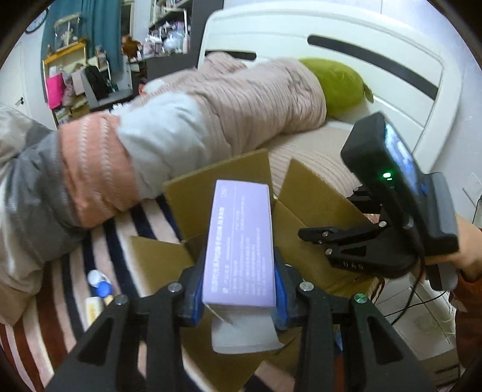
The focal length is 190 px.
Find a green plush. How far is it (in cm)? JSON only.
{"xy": [343, 87], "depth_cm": 41.5}
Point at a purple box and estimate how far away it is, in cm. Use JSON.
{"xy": [240, 260], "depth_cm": 9.8}
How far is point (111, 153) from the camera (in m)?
0.242
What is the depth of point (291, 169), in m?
0.211
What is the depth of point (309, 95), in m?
0.429
